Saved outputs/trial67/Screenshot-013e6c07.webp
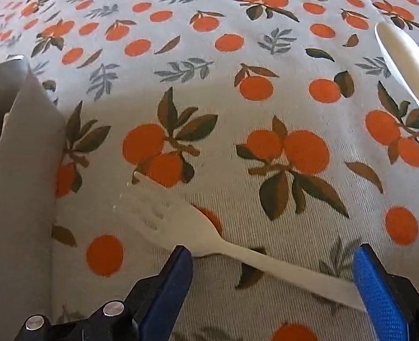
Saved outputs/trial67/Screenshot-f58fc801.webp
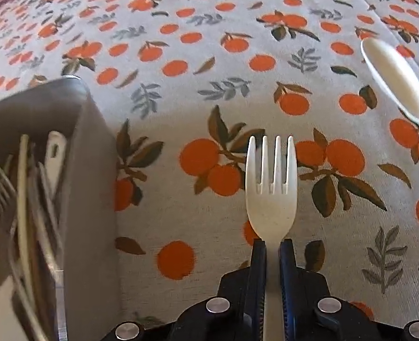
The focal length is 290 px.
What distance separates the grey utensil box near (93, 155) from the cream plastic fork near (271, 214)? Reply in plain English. Between the grey utensil box near (93, 155) and the cream plastic fork near (271, 214), the distance is 0.095 m.
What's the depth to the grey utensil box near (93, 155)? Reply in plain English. Relative to the camera, the grey utensil box near (93, 155) sits at a depth of 0.145 m.
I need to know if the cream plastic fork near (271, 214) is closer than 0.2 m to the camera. yes
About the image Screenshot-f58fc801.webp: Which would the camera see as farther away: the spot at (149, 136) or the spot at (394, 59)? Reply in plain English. Of the spot at (149, 136) and the spot at (394, 59), the one with the larger depth is the spot at (149, 136).
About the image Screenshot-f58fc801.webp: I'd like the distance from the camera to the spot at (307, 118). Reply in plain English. The spot at (307, 118) lies at roughly 0.185 m from the camera.
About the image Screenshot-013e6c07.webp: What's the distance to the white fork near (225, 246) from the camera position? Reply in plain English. The estimated depth of the white fork near (225, 246) from the camera is 0.129 m.
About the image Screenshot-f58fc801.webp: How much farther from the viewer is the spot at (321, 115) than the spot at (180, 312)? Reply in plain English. Subtracting the depth of the spot at (180, 312) from that of the spot at (321, 115) gives 0.052 m.
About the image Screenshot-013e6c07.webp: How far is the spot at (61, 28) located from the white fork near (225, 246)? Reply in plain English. Straight-line distance, the spot at (61, 28) to the white fork near (225, 246): 0.264 m.
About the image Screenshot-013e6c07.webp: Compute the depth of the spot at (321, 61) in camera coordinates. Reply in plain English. The distance between the camera and the spot at (321, 61) comes out to 0.182 m.
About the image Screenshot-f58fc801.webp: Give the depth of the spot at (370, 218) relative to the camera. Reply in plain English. The estimated depth of the spot at (370, 218) from the camera is 0.143 m.
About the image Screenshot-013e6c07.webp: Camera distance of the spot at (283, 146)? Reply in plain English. The z-distance from the camera to the spot at (283, 146) is 0.152 m.
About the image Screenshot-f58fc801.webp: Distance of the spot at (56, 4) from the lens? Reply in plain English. The depth of the spot at (56, 4) is 0.376 m.
